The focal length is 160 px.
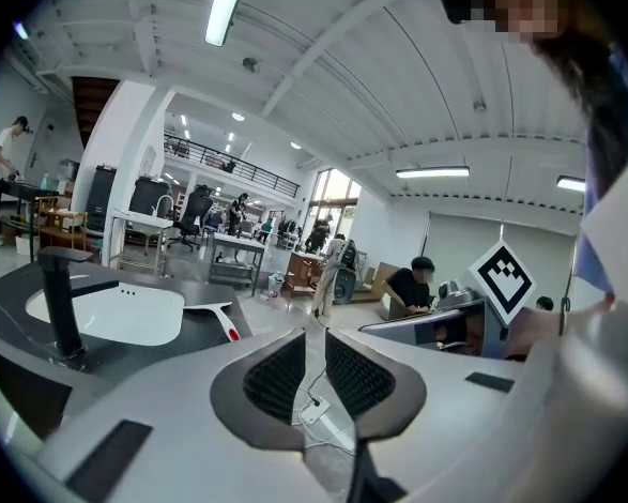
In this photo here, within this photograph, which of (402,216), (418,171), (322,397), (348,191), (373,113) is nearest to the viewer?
(322,397)

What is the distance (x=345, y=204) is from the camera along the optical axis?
503.3 centimetres

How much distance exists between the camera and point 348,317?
2.522m

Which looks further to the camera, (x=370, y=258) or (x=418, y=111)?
(x=370, y=258)

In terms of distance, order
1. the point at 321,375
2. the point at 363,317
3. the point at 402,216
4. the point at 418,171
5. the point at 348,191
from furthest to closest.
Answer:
the point at 348,191 > the point at 402,216 > the point at 363,317 > the point at 418,171 > the point at 321,375

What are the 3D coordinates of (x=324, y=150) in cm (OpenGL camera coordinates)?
(19.4, 183.2, -263.5)

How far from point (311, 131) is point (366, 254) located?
130.66 inches

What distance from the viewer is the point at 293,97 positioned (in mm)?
1674

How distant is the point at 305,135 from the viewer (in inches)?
93.12

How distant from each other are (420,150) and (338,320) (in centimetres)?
280.2

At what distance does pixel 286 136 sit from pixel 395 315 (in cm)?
301.8

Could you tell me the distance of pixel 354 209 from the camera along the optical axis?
16.361ft

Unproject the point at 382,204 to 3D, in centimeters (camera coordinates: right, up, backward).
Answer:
(194.9, 132.2, -430.5)

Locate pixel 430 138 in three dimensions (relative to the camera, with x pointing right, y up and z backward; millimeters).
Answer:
(1598, 1538, -1651)

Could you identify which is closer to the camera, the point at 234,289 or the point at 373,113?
the point at 373,113

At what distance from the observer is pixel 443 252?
3138 millimetres

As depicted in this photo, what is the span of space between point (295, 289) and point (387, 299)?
1732 millimetres

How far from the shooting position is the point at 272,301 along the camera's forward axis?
2.331m

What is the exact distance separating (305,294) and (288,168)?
4.573 m

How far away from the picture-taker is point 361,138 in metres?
2.227

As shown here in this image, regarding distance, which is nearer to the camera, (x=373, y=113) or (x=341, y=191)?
(x=373, y=113)

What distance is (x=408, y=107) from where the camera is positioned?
4.358ft

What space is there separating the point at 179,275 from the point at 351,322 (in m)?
2.652
